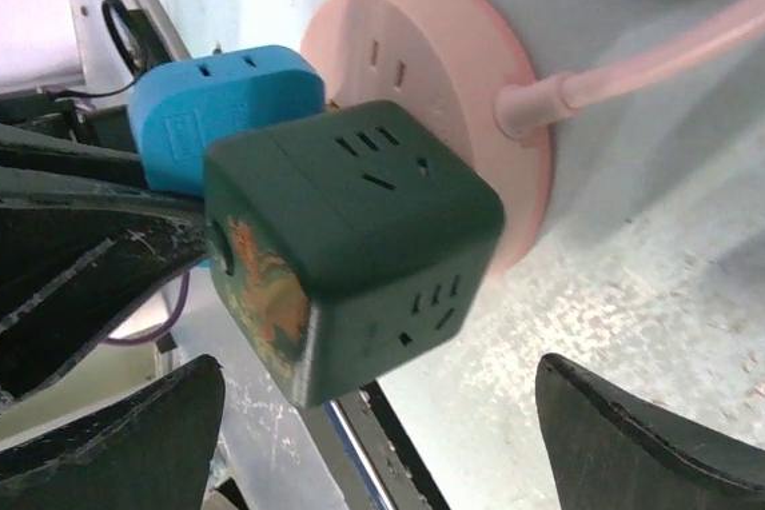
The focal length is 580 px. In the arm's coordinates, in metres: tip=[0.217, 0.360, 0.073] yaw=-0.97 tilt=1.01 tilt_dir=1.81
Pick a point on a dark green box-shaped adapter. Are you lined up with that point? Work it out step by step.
Dark green box-shaped adapter: at (357, 219)
Going straight down, the gripper lands at: (377, 366)
Error right in the picture ≈ -0.002 m
Error up in the picture ≈ 0.043 m
Picture right, in the arm's axes = (cos(yaw), sin(yaw)) = (cos(-0.97), sin(-0.97)) = (0.565, -0.825)
Picture up, in the arm's axes = (-sin(yaw), cos(yaw)) = (0.825, 0.565)
Move = error right · picture right + error up · picture up = -0.002 · (0.565, -0.825) + 0.043 · (0.825, 0.565) = (0.034, 0.026) m
Target = tip + move = (0.217, 0.360) + (0.034, 0.026) = (0.251, 0.386) m
Length of the move = √(0.034² + 0.026²) = 0.043 m
Lined up (within 0.02 m)? 0.043 ≥ 0.02, so no
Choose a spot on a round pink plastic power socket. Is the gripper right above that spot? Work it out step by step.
Round pink plastic power socket: at (411, 43)
Going straight down, the gripper lands at: (377, 366)
Error right in the picture ≈ -0.034 m (as if seen from straight overhead; perspective puts the point's pixel right of the landing spot)
Error up in the picture ≈ 0.071 m
Picture right, in the arm's axes = (cos(yaw), sin(yaw)) = (cos(-0.97), sin(-0.97)) = (0.565, -0.825)
Picture up, in the arm's axes = (-sin(yaw), cos(yaw)) = (0.825, 0.565)
Move = error right · picture right + error up · picture up = -0.034 · (0.565, -0.825) + 0.071 · (0.825, 0.565) = (0.039, 0.068) m
Target = tip + move = (0.217, 0.360) + (0.039, 0.068) = (0.256, 0.428) m
Length of the move = √(0.039² + 0.068²) = 0.078 m
Lined up (within 0.02 m)? 0.078 ≥ 0.02, so no
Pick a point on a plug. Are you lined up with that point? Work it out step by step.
Plug: at (227, 92)
Going straight down, the gripper lands at: (377, 366)
Error right in the picture ≈ -0.057 m
Error up in the picture ≈ 0.060 m
Picture right, in the arm's axes = (cos(yaw), sin(yaw)) = (cos(-0.97), sin(-0.97)) = (0.565, -0.825)
Picture up, in the arm's axes = (-sin(yaw), cos(yaw)) = (0.825, 0.565)
Move = error right · picture right + error up · picture up = -0.057 · (0.565, -0.825) + 0.060 · (0.825, 0.565) = (0.017, 0.081) m
Target = tip + move = (0.217, 0.360) + (0.017, 0.081) = (0.234, 0.441) m
Length of the move = √(0.017² + 0.081²) = 0.083 m
Lined up (within 0.02 m)? 0.083 ≥ 0.02, so no
